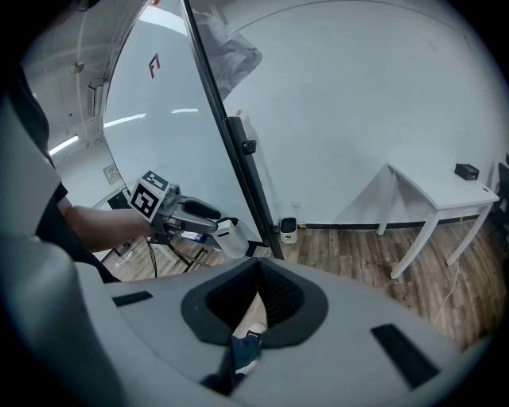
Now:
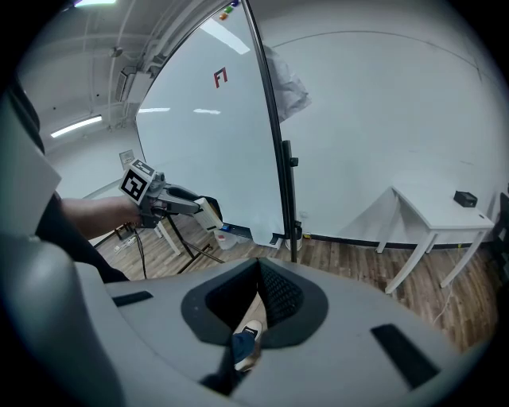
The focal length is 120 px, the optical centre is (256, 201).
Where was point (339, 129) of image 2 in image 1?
[322, 106]
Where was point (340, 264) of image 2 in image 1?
[341, 252]
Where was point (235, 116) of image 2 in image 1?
[172, 104]
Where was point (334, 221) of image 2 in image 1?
[329, 207]
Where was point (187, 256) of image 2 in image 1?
[183, 264]
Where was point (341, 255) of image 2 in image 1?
[341, 242]
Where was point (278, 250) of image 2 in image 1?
hidden
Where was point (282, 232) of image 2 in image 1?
[260, 240]
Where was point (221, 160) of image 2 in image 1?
[172, 163]
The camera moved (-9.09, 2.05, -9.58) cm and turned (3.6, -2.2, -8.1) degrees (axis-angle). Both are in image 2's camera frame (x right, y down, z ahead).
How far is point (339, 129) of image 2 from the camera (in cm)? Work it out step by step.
In image 1: (322, 106)
Lens distortion: too large to triangulate
Estimated depth ≈ 78.9 cm
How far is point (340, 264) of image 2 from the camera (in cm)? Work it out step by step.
In image 1: (341, 252)
Lens distortion: too large to triangulate
Estimated depth ≈ 100.0 cm
